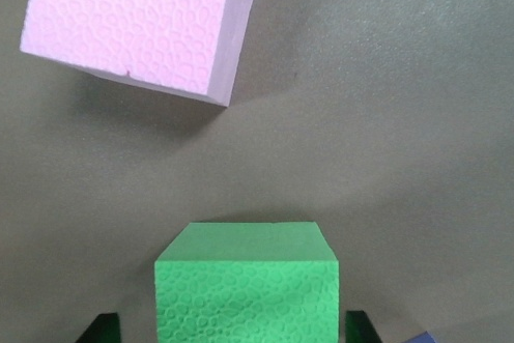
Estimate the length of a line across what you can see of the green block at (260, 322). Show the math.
True span ≈ 5.9 cm
Edges: (158, 322), (338, 322)
Span in pixels = 338 - 158 = 180 px
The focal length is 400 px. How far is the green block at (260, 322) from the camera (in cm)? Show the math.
Depth = focal length × true span / span in pixels = 400 × 5.9 / 180 = 13.1 cm
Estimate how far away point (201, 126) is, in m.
0.187
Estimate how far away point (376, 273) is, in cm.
19.1
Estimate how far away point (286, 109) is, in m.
0.185
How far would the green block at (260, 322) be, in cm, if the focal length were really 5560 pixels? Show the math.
Depth = focal length × true span / span in pixels = 5560 × 5.9 / 180 = 182.2 cm
